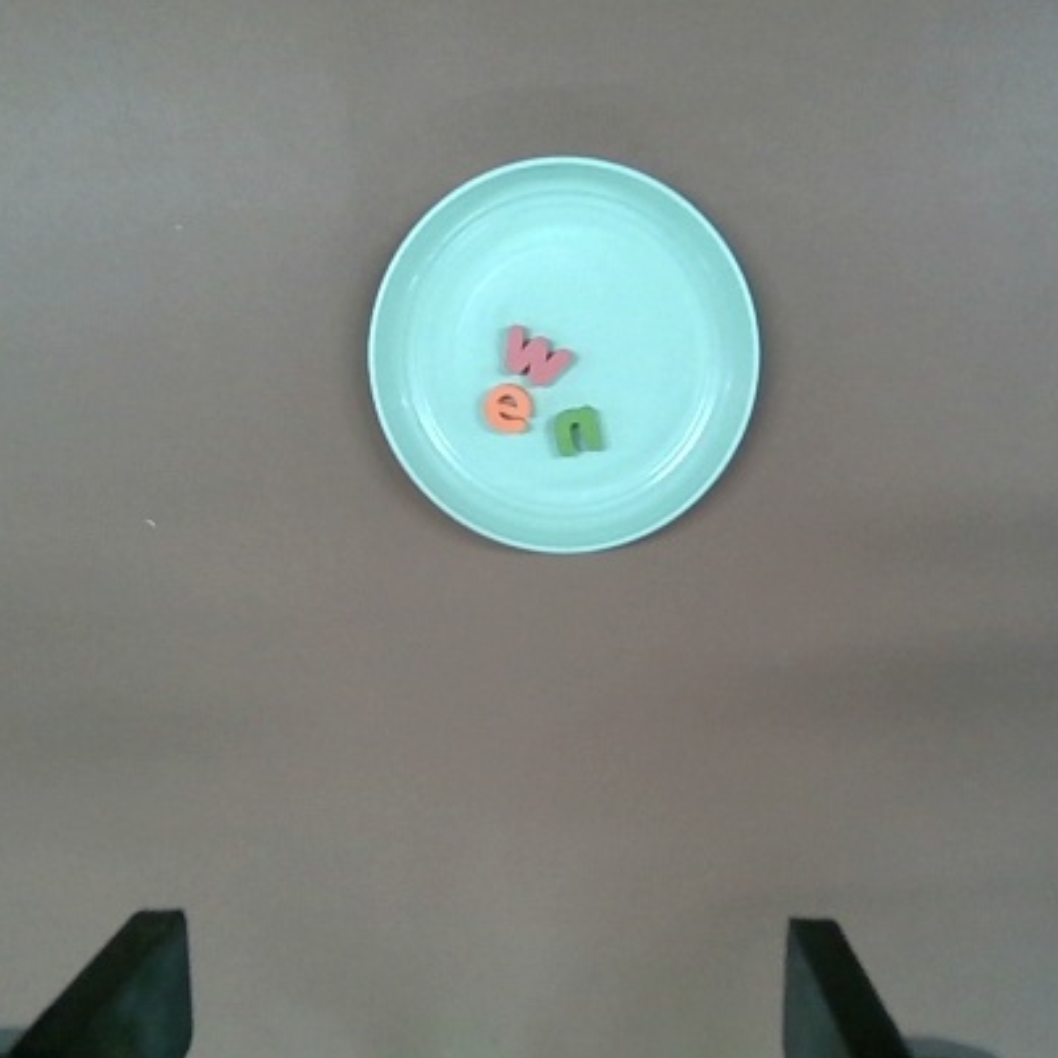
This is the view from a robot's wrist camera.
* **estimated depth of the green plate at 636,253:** 517 mm
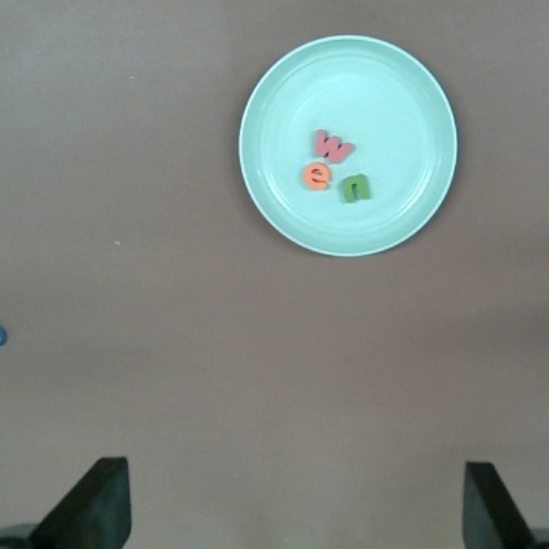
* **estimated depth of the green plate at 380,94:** 522 mm
